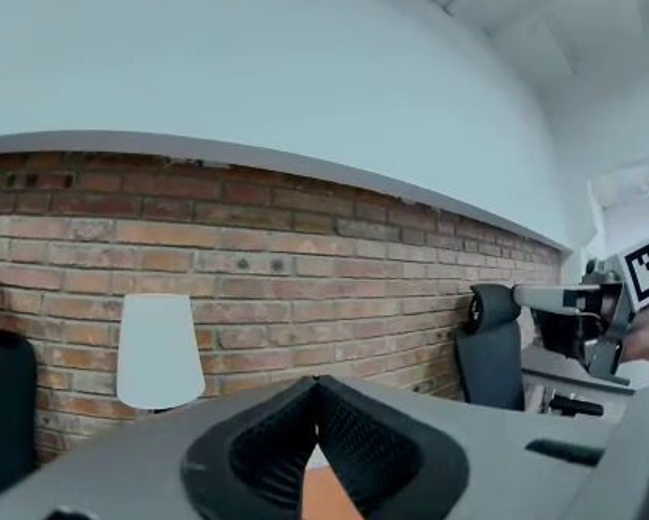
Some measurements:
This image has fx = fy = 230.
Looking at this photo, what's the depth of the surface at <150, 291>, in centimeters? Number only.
44.8
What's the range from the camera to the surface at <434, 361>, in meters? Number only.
0.803
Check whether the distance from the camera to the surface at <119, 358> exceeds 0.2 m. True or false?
true
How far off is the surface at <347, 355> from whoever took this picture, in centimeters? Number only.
64.7
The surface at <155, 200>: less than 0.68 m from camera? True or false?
true
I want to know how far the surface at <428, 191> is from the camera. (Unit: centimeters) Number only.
65.6
